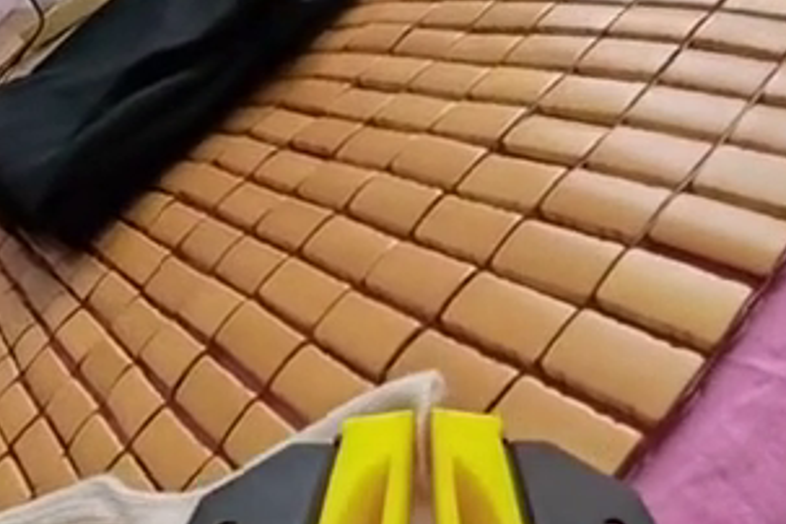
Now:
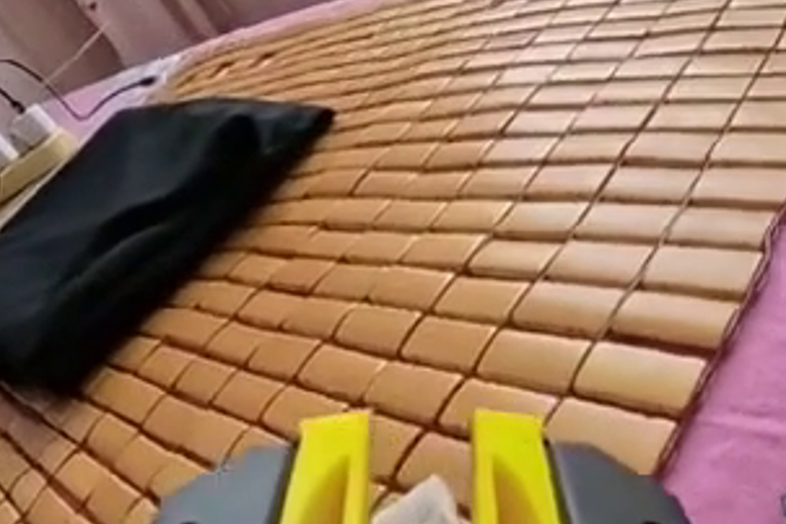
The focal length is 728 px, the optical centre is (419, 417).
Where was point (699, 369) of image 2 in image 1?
[742, 296]
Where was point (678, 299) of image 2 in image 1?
[731, 210]
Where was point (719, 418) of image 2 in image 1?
[756, 360]
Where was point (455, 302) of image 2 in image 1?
[482, 181]
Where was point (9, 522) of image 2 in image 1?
[8, 379]
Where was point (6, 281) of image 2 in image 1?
[30, 124]
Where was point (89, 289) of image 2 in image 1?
[105, 138]
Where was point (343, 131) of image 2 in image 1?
out of view
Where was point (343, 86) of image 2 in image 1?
out of view
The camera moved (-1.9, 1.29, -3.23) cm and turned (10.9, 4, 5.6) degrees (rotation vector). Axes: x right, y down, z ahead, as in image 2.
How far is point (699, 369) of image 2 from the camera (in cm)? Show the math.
Same point in image 1: (742, 296)
Lens distortion: too large to triangulate
Depth ~ 25.4 cm
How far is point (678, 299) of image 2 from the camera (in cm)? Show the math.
Same point in image 1: (731, 210)
Lens distortion: too large to triangulate
Depth ~ 28.0 cm
